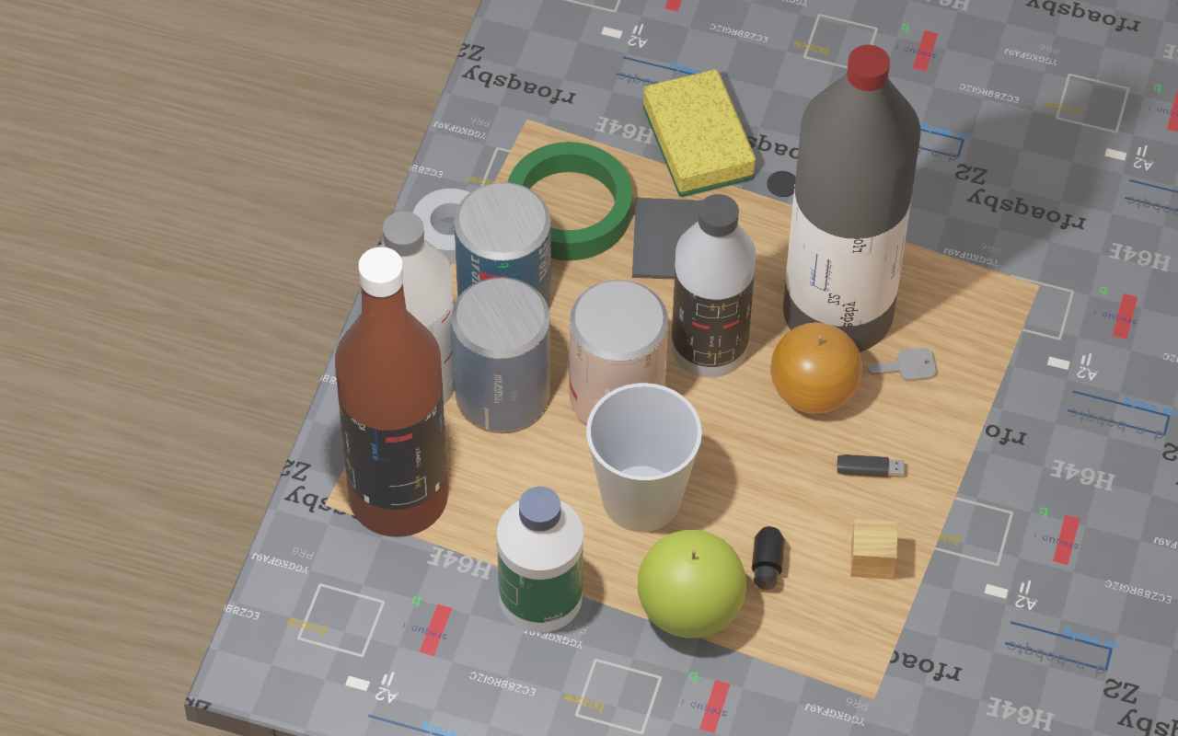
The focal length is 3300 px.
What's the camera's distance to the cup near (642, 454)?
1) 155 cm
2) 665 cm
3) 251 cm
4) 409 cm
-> 3
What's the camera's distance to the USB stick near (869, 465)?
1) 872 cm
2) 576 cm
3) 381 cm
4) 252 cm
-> 4
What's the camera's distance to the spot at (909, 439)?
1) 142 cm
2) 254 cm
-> 2
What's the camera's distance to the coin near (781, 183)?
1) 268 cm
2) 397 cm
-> 1
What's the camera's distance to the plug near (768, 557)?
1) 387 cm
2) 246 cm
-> 2
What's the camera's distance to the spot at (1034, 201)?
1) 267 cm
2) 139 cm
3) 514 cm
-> 1
